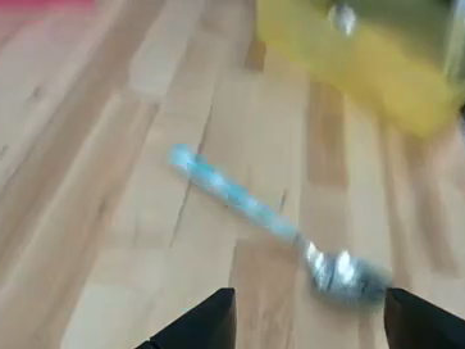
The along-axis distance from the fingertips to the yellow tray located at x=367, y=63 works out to 35.3 centimeters.
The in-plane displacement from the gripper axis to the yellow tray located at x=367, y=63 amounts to 8.3 centimeters right and 7.5 centimeters up.
